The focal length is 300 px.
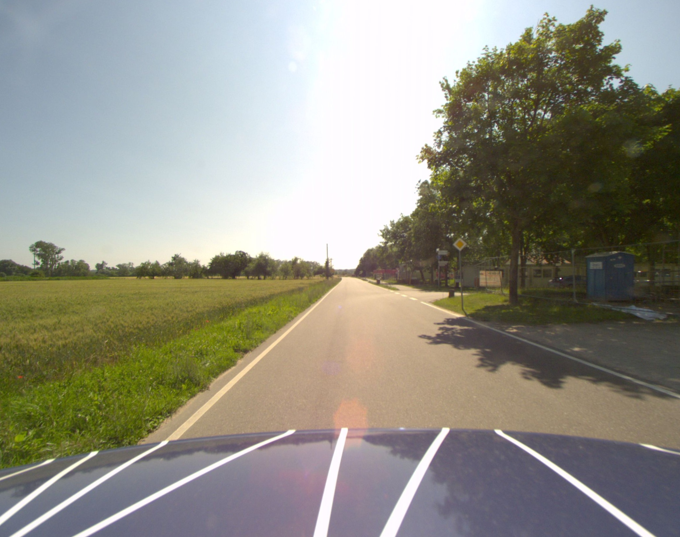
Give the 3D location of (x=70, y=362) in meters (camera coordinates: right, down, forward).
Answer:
(-4.34, 1.51, 4.87)

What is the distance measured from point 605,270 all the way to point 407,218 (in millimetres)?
41773

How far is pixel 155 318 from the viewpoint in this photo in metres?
8.14

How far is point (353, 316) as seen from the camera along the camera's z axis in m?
12.2

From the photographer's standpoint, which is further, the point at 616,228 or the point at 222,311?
the point at 616,228

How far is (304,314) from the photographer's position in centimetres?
1321

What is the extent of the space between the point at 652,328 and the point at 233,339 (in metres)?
10.3

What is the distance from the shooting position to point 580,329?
7671 millimetres

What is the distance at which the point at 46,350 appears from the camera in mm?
4864

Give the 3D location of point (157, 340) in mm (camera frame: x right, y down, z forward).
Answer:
(-4121, 1625, 6835)

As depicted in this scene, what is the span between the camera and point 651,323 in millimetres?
7526

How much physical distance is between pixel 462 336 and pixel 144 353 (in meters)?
7.50

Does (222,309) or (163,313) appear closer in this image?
(163,313)

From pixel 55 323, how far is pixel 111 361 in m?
4.32

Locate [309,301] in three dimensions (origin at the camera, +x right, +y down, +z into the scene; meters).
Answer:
(-1.68, 1.87, 16.95)

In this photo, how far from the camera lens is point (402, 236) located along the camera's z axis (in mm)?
51934

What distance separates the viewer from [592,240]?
647 inches

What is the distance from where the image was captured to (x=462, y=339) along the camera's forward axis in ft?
24.9

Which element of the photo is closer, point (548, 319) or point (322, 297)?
point (548, 319)

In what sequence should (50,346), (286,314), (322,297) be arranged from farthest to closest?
1. (322,297)
2. (286,314)
3. (50,346)

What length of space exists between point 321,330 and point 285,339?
1495 mm

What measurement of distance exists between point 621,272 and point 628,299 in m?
1.22

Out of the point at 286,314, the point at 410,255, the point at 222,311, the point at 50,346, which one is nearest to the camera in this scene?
the point at 50,346
